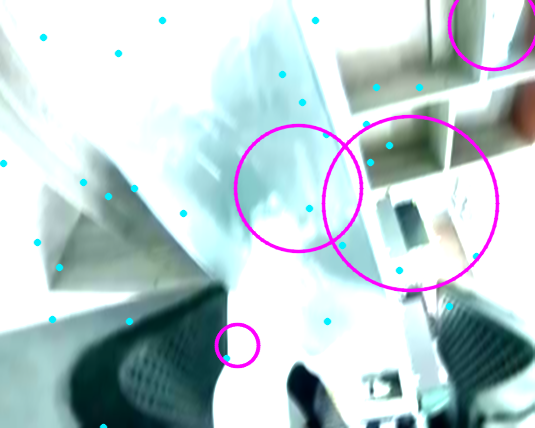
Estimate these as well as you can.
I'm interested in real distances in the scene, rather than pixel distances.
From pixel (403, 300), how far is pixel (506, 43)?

2.489 m

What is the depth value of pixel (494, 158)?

0.485 m

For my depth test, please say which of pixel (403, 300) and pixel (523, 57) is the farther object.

pixel (403, 300)

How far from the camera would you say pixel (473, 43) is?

0.296 m

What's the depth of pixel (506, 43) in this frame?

0.274 m

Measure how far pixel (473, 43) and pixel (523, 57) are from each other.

0.171 m

